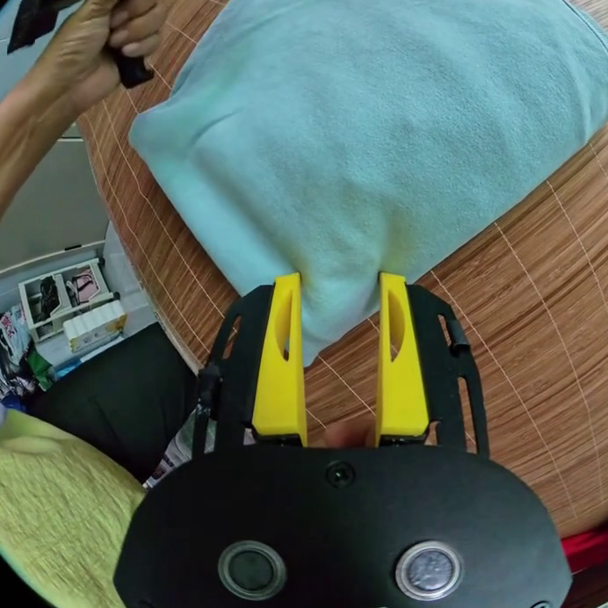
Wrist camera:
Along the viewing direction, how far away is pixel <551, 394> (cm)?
Maybe 14.7cm.
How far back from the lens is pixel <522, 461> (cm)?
The depth is 18.1cm.
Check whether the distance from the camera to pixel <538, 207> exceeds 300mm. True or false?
False.
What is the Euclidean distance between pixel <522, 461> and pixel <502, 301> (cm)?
Just about 22.5cm.
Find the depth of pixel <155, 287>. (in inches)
I'd estimate 13.1in.
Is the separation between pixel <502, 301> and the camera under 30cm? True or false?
True.
